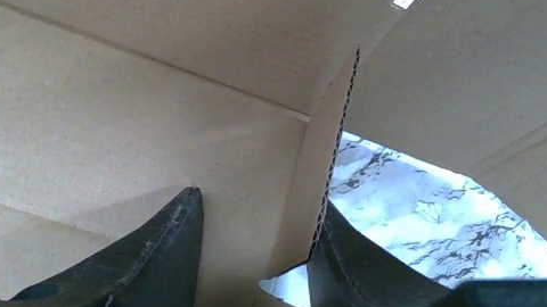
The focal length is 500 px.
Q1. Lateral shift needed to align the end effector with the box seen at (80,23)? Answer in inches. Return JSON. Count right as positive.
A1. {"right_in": -2.1}

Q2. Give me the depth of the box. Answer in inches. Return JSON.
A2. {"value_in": 6.1}

